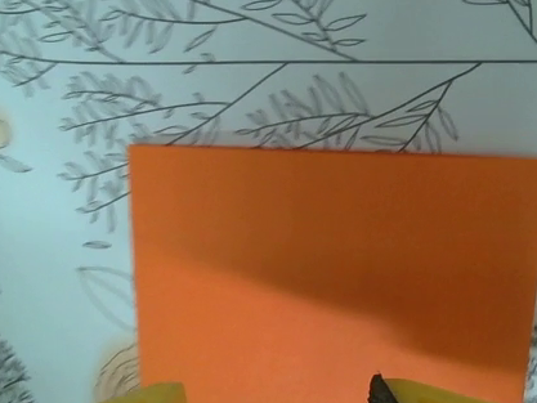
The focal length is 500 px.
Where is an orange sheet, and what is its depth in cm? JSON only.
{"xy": [299, 274], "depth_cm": 11.9}
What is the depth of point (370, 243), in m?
0.112
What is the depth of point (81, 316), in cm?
14.1
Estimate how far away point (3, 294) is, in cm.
14.9
